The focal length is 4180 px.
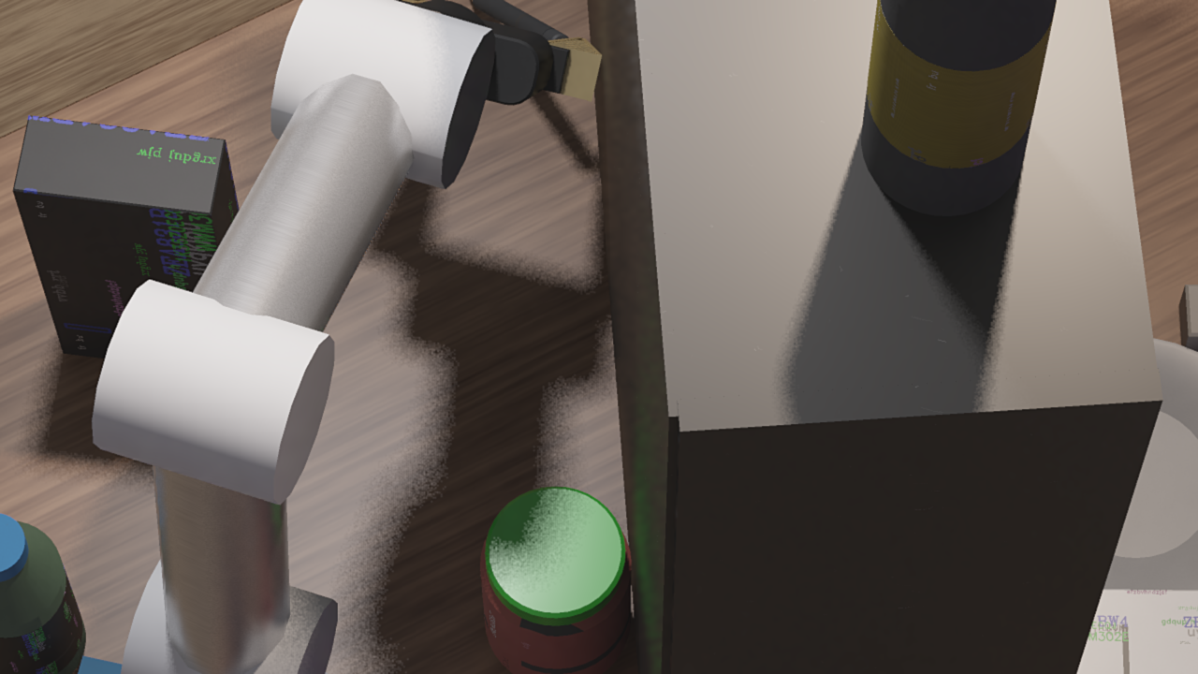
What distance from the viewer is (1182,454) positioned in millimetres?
2119

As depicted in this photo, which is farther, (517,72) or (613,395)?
(613,395)

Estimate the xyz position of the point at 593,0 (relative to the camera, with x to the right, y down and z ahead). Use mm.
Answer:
(-3, -169, 2098)

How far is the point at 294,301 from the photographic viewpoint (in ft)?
5.67

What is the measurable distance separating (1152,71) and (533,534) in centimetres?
45.4

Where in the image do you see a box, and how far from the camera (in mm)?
(117, 218), 1981 mm

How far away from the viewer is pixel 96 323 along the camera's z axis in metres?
2.10

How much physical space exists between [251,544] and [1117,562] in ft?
1.69

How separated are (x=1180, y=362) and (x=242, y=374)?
622mm

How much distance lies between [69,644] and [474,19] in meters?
0.38

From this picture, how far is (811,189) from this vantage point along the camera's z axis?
1.51 meters

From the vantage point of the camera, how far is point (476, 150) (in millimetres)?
2193

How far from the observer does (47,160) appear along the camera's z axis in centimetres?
197.3

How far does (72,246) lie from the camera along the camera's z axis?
2019 mm

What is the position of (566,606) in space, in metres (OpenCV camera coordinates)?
(-0.015, 0.128, 1.983)

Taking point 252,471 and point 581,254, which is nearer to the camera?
point 252,471

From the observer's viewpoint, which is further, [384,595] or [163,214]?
[384,595]

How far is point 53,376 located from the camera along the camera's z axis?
214.3cm
